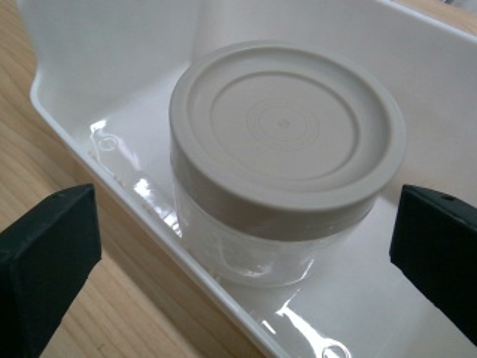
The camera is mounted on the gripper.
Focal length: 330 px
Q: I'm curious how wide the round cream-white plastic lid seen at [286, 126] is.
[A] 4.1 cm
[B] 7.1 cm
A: [B] 7.1 cm
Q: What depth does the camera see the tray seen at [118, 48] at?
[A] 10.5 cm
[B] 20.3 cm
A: [B] 20.3 cm
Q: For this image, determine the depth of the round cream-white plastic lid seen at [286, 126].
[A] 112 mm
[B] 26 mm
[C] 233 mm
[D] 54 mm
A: [A] 112 mm
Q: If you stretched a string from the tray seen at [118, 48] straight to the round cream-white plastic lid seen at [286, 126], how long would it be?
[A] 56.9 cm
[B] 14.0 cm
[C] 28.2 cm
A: [B] 14.0 cm
